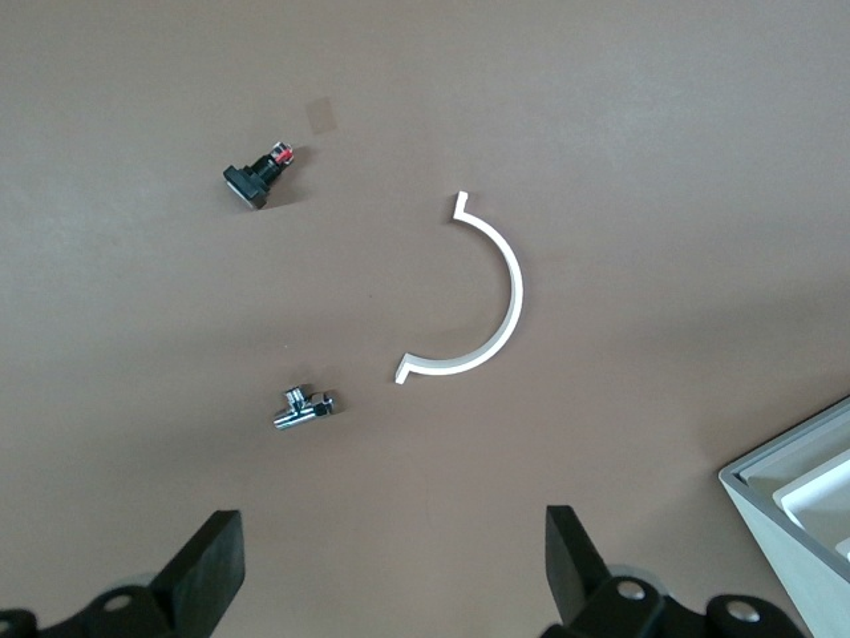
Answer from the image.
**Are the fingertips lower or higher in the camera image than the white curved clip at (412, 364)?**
Lower.

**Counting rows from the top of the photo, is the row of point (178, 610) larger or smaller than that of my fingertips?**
Larger.

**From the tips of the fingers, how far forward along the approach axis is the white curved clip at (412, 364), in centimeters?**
34.3 centimeters.

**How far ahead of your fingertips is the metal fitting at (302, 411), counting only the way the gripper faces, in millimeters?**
350 millimeters.

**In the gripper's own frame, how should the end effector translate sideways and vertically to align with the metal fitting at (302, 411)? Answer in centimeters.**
Left by 11.8 centimeters, down by 5.6 centimeters.

